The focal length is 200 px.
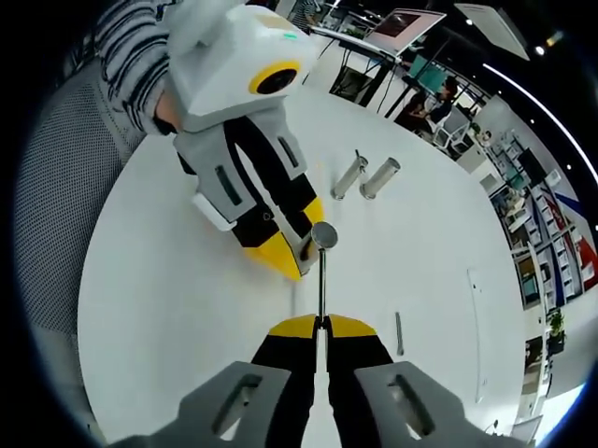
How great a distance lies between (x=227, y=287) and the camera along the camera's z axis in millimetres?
150

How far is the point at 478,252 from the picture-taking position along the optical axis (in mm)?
353

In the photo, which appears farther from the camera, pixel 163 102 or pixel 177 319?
pixel 177 319

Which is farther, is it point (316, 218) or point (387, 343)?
point (387, 343)

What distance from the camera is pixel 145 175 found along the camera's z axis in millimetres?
159

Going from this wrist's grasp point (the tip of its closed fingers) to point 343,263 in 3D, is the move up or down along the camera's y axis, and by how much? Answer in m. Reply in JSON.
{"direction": "up", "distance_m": 0.025}

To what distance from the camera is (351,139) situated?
331 mm

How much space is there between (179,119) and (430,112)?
8.036 ft

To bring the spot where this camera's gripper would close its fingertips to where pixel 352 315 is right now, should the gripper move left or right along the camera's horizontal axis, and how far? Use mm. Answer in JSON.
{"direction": "right", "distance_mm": 36}

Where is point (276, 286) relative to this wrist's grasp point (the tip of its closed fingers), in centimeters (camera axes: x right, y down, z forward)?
(-3.5, -1.1, 4.0)

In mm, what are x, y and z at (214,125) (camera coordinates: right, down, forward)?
(-57, -60, 94)

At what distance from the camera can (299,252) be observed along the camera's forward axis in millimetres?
151

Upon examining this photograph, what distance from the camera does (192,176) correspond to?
0.182m

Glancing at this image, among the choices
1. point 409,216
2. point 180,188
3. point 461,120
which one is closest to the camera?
point 180,188

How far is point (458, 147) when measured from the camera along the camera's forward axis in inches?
97.16

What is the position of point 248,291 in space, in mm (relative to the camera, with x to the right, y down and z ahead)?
(-53, 53, 154)

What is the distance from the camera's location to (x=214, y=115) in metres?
0.081

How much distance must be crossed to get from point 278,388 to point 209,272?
130mm

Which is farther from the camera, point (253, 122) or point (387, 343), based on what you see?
point (387, 343)

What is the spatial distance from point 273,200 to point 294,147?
4.5cm

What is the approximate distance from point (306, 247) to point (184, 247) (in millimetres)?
110

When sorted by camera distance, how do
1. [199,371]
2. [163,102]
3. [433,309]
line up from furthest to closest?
[433,309] > [199,371] > [163,102]

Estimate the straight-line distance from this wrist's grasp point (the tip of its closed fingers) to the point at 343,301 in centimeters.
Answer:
6.2

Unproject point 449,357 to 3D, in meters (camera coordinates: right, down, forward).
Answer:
(0.204, 0.191, 0.189)

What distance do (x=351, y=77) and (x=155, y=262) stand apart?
2.485 m

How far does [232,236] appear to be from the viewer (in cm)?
17.1
